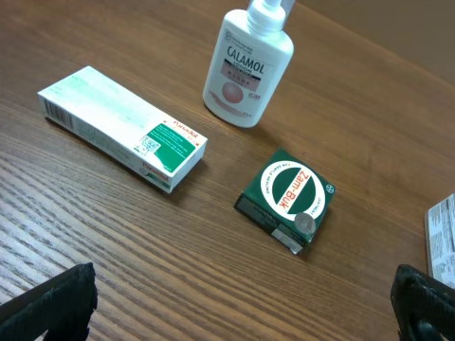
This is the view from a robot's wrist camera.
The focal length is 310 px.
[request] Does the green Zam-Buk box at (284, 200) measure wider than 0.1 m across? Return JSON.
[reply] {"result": false}
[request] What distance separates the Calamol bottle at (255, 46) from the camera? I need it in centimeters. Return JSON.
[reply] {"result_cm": 23.9}
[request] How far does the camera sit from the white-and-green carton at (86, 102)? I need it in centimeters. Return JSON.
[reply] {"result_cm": 23.2}
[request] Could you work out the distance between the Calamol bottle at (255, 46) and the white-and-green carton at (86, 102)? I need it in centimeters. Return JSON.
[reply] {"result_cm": 13.6}
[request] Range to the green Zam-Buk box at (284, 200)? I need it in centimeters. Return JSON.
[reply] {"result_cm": 24.0}
